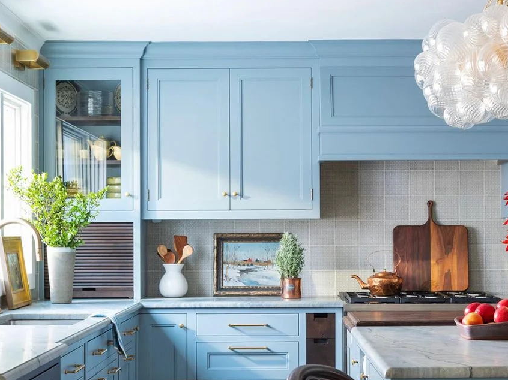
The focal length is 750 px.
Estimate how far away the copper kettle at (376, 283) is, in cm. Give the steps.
Opposite edges: (351, 277), (401, 278)
Actual size ≈ 29.2 cm
Size in pixels = √((401 − 351)² + (278 − 277)²) = 50 px
Depth = focal length × actual size ÷ size in pixels = 750 × 29.2 ÷ 50 = 438.0 cm
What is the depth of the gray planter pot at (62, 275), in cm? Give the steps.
Opposite edges: (60, 247), (60, 304)
Actual size ≈ 31.5 cm
Size in pixels = 304 − 247 = 57 px
Depth = focal length × actual size ÷ size in pixels = 750 × 31.5 ÷ 57 = 414.5 cm
